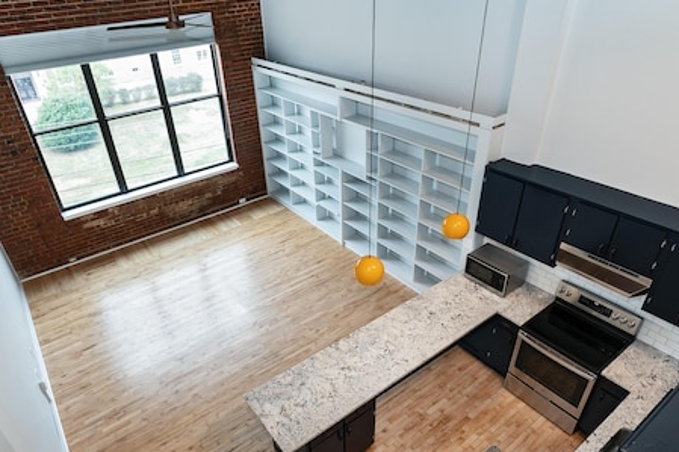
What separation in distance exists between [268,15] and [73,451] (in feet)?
20.7

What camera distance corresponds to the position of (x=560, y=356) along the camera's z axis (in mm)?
3902

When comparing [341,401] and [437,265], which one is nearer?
[341,401]

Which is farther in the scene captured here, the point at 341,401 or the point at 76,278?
the point at 76,278

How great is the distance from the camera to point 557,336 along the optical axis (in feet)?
13.3

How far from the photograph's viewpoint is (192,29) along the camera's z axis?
650cm

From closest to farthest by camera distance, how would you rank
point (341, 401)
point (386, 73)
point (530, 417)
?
point (341, 401), point (530, 417), point (386, 73)

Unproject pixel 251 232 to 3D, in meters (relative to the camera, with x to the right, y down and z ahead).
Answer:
(-1.45, 0.11, 7.15)

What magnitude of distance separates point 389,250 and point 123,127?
14.0ft

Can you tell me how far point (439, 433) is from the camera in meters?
4.09

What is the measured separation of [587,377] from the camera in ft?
12.3

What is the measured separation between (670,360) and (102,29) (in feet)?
23.8

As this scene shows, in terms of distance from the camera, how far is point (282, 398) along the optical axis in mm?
3405

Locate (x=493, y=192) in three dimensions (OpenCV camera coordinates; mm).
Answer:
(1501, -316, 4426)

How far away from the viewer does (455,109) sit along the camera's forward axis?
4.49 metres

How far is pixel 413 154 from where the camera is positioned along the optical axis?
550 centimetres

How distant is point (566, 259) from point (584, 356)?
2.77ft

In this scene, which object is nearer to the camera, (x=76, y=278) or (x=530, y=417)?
(x=530, y=417)

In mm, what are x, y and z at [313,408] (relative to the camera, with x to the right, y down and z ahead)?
(-202, 1415, 3326)

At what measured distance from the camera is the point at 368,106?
578 cm

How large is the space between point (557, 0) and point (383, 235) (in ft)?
11.0

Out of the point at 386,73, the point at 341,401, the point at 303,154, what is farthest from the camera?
the point at 303,154

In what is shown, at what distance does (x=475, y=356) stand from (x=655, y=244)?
211 centimetres
